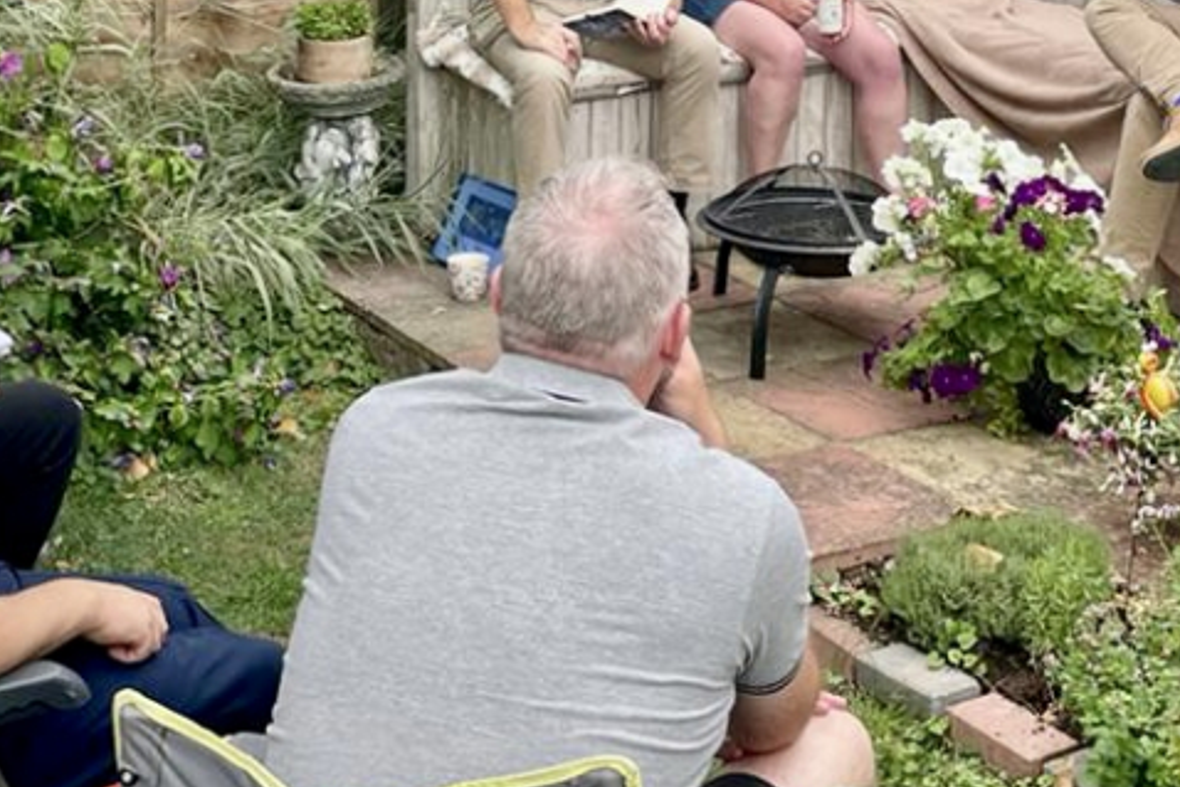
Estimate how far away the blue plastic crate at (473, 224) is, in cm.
669.9
